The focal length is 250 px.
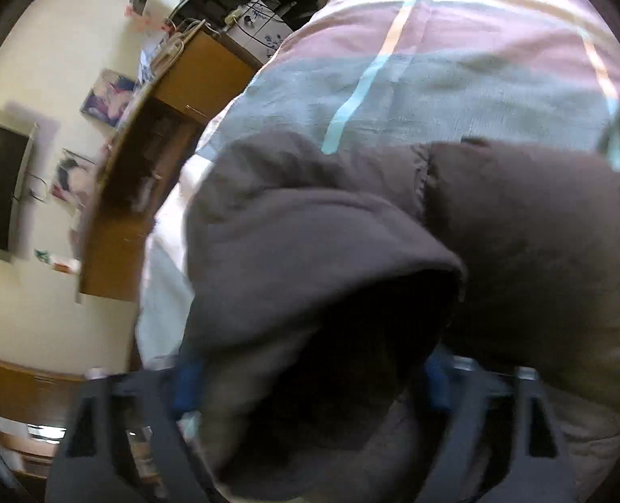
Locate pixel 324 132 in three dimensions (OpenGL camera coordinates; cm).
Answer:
(1.3, 10.6, -20.2)

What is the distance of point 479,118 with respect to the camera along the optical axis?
0.411 ft

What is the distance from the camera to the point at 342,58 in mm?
215

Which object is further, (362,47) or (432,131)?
(362,47)

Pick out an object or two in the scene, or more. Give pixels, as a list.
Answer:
- wooden desk (122, 186)

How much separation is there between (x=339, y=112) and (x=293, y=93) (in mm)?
83

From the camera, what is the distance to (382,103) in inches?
6.91

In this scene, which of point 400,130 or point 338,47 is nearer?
point 400,130

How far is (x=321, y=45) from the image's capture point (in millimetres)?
244

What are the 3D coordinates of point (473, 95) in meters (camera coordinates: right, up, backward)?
(0.123, 0.117, -0.128)

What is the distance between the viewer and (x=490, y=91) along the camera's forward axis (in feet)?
0.39

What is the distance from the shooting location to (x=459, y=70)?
13.5 centimetres

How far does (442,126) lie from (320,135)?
0.11 m

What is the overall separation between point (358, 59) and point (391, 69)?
0.05 metres

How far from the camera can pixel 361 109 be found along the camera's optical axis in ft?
0.61

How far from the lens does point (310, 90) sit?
8.99 inches

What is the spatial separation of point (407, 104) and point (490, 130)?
0.07 metres
